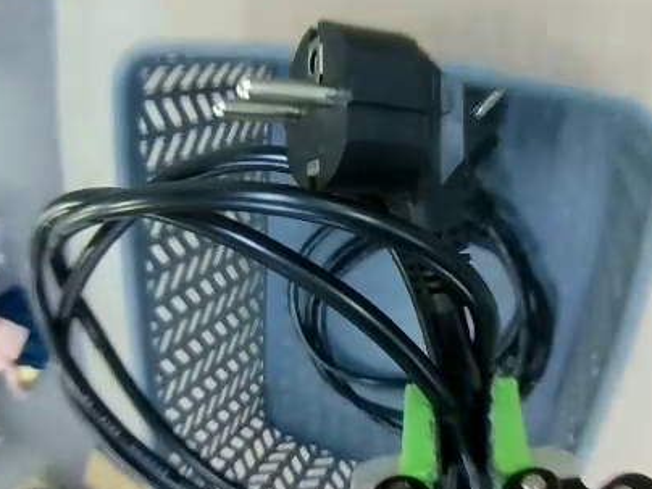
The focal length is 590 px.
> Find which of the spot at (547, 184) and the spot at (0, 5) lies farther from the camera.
spot at (0, 5)
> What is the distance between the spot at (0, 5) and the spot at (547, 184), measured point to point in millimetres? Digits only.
2001
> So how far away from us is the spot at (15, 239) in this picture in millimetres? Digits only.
2014
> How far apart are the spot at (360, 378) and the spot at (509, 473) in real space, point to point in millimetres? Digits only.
275
